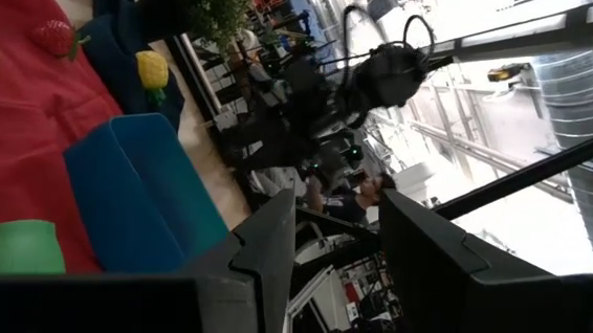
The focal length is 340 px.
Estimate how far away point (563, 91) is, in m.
2.380
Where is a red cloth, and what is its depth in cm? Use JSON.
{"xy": [45, 102], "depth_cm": 29.3}
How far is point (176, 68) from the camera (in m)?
0.711
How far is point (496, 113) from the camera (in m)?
3.746
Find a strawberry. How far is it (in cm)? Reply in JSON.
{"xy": [55, 36], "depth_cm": 33.0}
